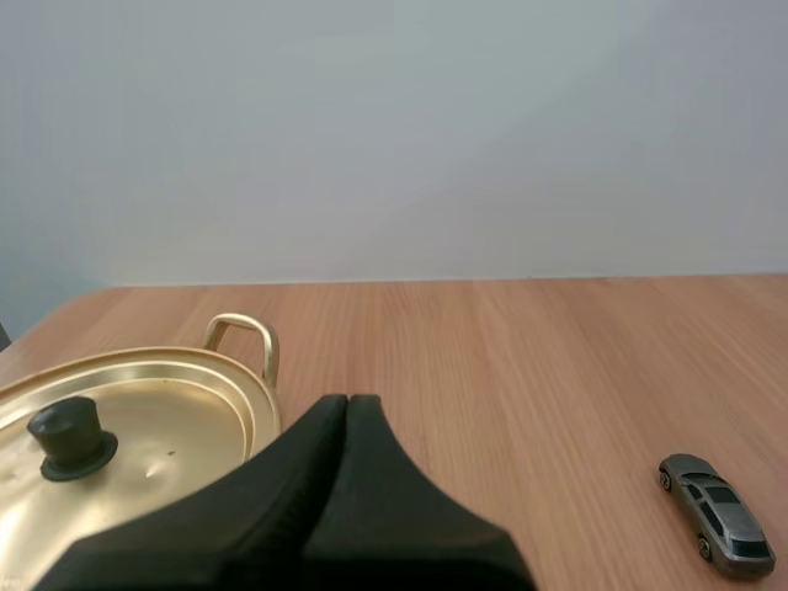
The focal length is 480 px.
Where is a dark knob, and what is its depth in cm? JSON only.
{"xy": [72, 438], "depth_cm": 18.9}
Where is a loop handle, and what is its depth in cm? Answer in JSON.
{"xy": [245, 339], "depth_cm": 41.4}
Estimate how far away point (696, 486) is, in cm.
24.6
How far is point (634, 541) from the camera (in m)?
0.242
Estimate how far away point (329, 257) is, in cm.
49.9
